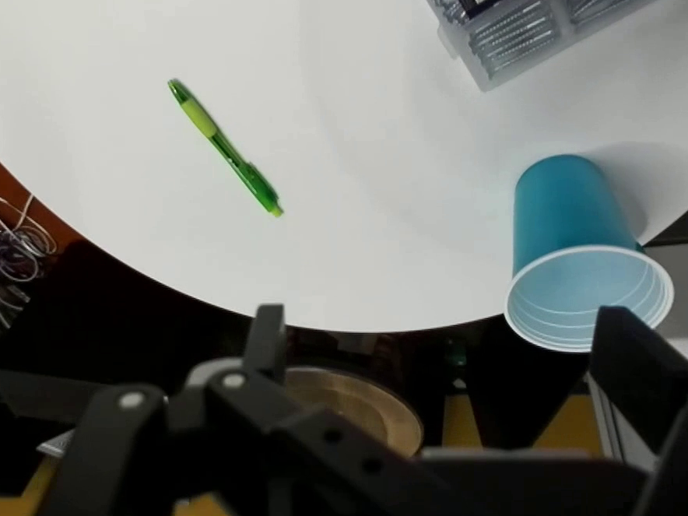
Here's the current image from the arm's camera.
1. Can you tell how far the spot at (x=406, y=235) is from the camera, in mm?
476
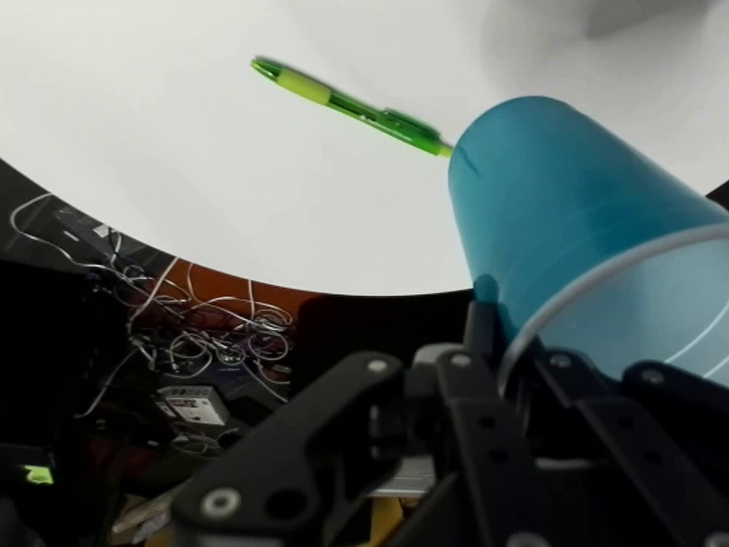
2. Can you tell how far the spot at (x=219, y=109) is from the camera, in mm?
352
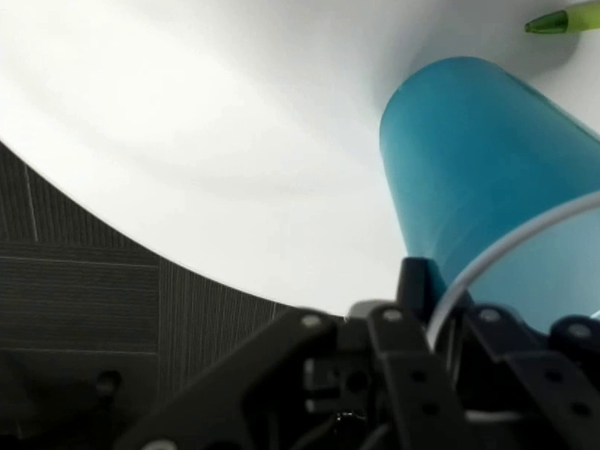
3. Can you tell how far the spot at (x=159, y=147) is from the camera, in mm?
261
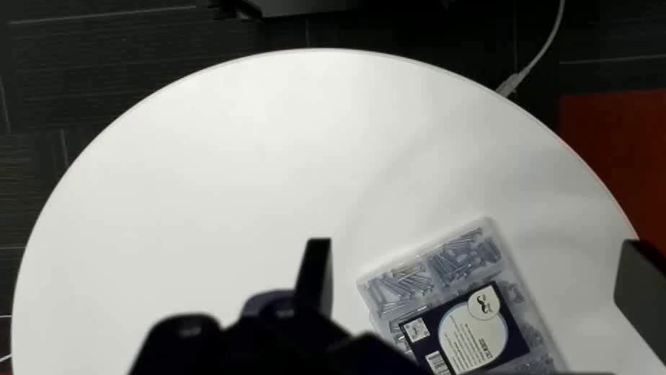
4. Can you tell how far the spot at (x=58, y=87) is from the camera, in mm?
1253
